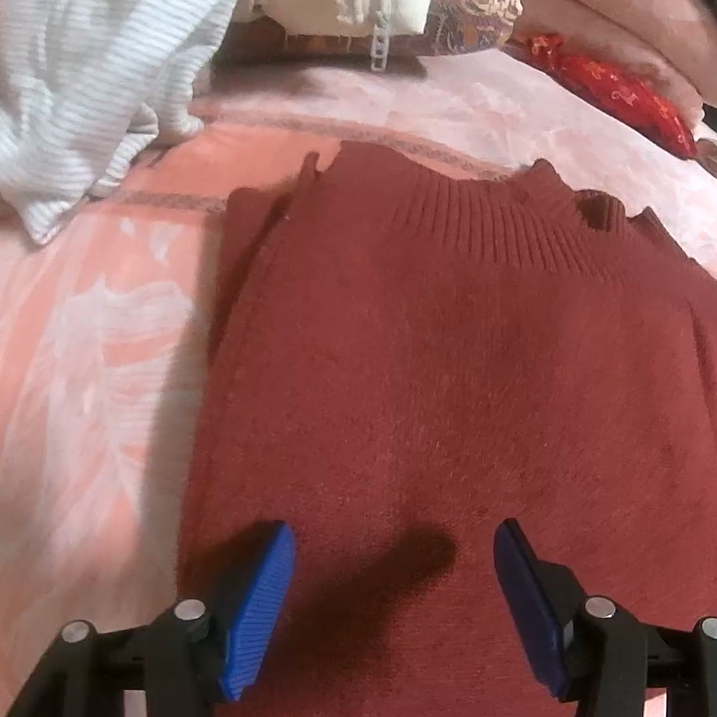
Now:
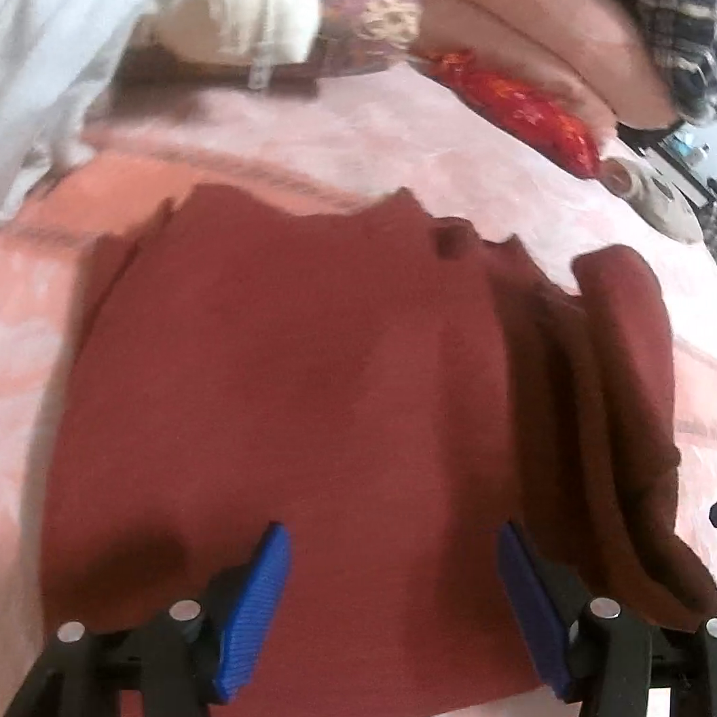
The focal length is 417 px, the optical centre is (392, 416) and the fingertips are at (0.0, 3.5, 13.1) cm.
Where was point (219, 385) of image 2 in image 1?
[403, 342]
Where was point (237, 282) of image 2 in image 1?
[405, 237]
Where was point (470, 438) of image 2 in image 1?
[636, 416]
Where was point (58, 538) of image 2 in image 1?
[206, 518]
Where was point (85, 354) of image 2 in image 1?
[237, 310]
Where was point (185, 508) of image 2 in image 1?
[374, 486]
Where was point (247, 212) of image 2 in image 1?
[404, 171]
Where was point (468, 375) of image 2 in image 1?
[632, 350]
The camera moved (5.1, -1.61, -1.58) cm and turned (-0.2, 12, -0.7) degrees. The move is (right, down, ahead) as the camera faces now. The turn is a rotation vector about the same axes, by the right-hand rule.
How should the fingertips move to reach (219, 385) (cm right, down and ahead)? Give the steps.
In image 1: (403, 342)
Lens distortion: too large to triangulate
Depth ≈ 18.3 cm
Right of the camera ≈ -8.1 cm
Down from the camera ≈ -1.4 cm
From the fingertips = (right, down, depth) - fingertips = (-8.1, -1.4, 18.3) - (0.0, 3.5, 13.1) = (-8.1, -4.9, 5.2) cm
Between the fingers? no
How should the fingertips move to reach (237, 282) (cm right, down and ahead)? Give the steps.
In image 1: (405, 237)
Lens distortion: too large to triangulate
Depth ≈ 20.6 cm
Right of the camera ≈ -8.4 cm
Down from the camera ≈ -7.2 cm
From the fingertips = (right, down, depth) - fingertips = (-8.4, -7.2, 20.6) - (0.0, 3.5, 13.1) = (-8.4, -10.7, 7.5) cm
Between the fingers? no
